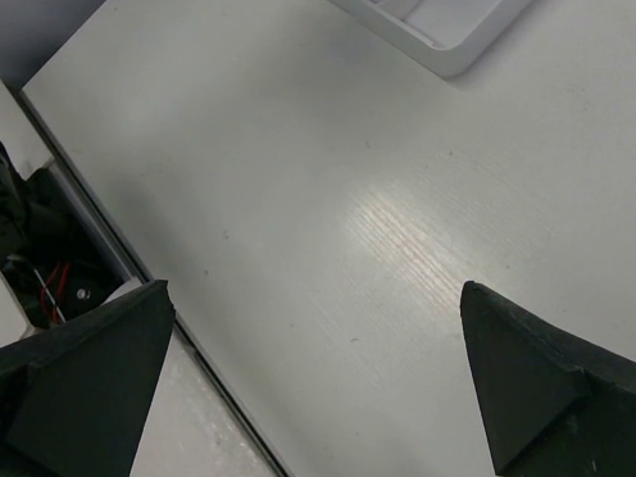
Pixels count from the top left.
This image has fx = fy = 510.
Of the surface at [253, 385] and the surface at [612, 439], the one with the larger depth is the surface at [253, 385].
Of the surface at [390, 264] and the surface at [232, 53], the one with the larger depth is the surface at [232, 53].
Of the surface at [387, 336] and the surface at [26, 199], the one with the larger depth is the surface at [26, 199].
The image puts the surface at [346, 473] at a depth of 0.388 m.
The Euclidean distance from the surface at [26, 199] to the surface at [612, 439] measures 0.527 m.
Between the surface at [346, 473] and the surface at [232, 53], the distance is 0.433 m.
